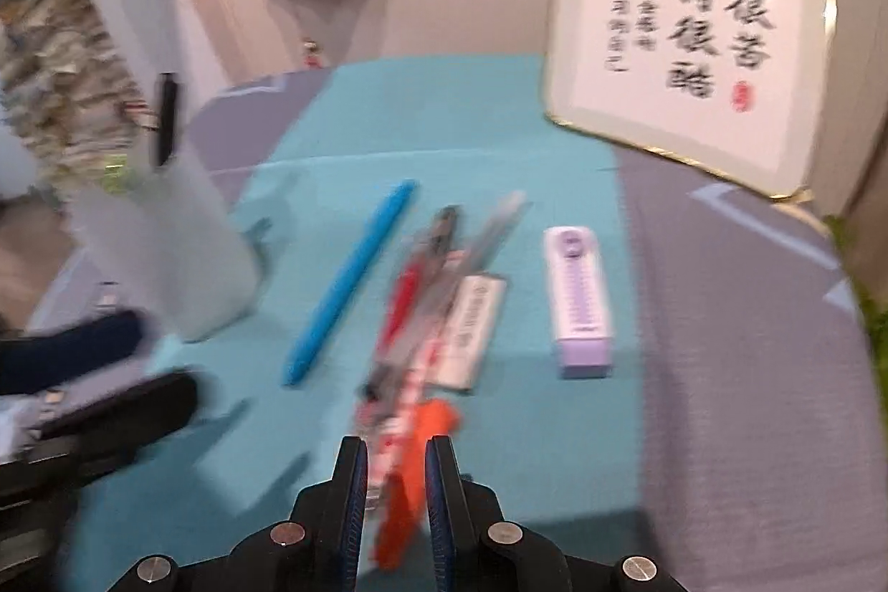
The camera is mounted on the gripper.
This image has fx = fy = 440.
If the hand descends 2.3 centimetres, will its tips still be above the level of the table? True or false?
True
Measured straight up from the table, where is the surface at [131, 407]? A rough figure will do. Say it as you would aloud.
Nine centimetres
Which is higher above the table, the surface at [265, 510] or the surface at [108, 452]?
The surface at [108, 452]
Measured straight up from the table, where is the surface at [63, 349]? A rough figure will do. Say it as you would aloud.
Nine centimetres
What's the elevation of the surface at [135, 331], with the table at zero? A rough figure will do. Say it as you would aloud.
Eight centimetres
